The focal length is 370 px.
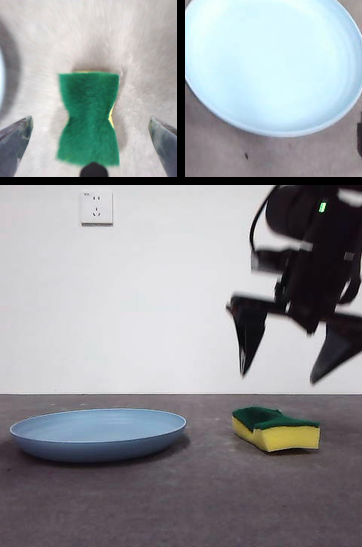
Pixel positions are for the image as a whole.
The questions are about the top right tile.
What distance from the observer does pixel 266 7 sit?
1.422 ft

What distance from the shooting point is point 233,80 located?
0.383 m

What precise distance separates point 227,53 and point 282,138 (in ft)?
0.351

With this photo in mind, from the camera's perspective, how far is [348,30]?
42.2cm

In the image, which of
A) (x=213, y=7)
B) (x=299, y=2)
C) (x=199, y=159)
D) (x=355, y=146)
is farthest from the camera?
(x=299, y=2)

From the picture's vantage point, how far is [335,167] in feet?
1.206

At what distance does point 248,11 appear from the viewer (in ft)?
1.395

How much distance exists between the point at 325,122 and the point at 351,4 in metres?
0.183

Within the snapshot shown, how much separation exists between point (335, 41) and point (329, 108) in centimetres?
8.6

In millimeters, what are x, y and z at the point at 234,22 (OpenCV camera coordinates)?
(-44, -74, 415)

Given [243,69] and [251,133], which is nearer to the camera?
[251,133]

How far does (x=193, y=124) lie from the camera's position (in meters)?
0.359

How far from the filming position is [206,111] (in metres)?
0.367

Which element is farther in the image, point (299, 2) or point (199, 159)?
point (299, 2)

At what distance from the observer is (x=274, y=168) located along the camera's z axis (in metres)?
0.356

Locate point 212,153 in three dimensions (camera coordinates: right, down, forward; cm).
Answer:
(-5.6, 5.9, 35.0)

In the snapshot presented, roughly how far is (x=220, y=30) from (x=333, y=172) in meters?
0.188
